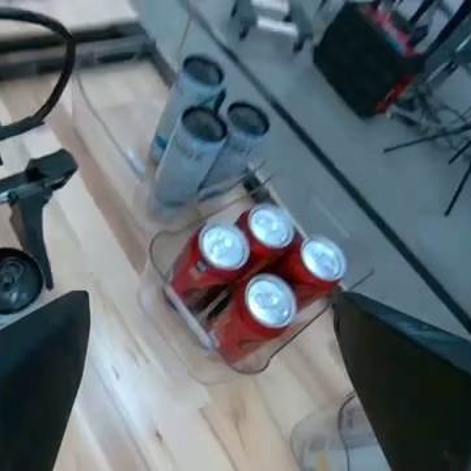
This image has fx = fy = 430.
(1) With y growing downward, would a filter keeping objects whose y is smaller than the y of the silver soda can at (199, 135) keep the red soda can at (211, 261)?
Solution: no
(2) Picture a shutter sliding down over the image from the top. Which gets covered first: the red soda can at (211, 261) or the silver soda can at (199, 135)?
Solution: the silver soda can
